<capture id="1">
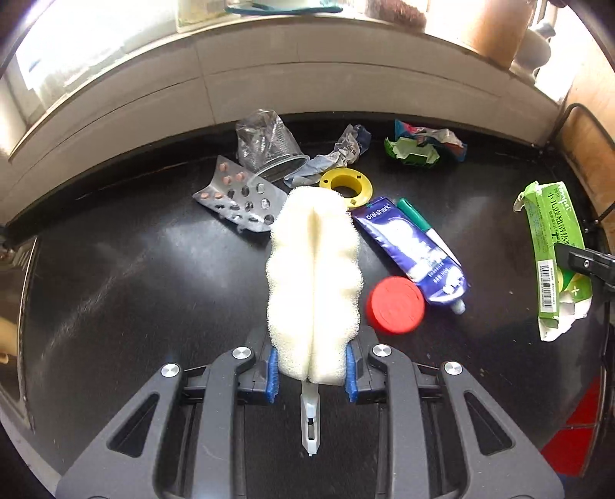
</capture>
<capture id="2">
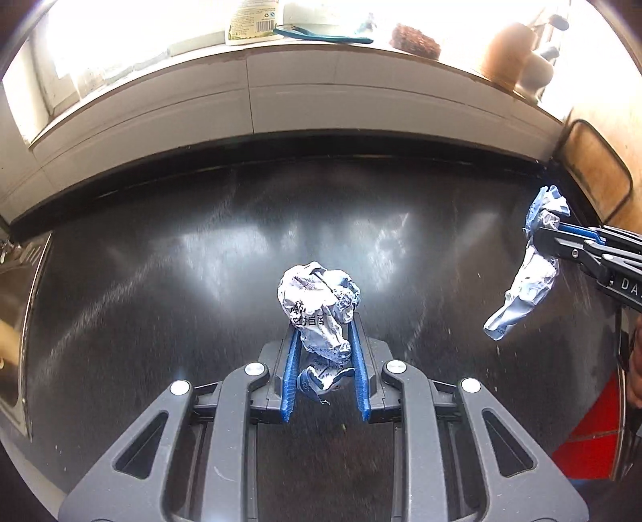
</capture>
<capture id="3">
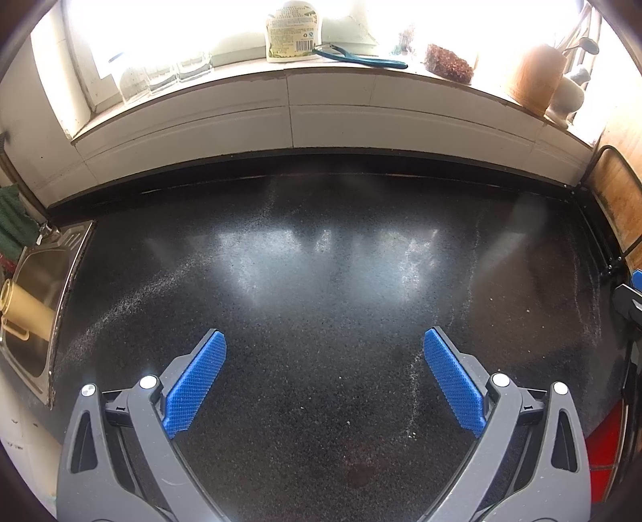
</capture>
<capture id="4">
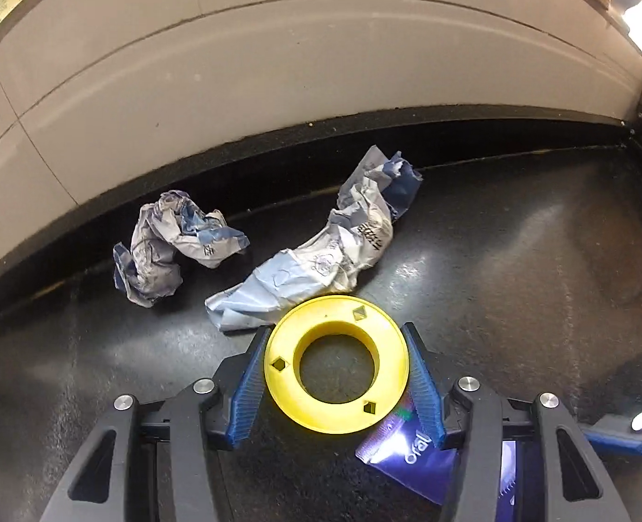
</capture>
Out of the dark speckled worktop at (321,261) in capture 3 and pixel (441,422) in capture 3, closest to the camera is pixel (441,422) in capture 3.
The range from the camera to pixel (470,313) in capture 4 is 5.1 inches.
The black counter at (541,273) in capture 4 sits 5.4 inches from the camera.
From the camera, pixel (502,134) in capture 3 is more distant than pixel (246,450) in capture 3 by 4.4 inches.
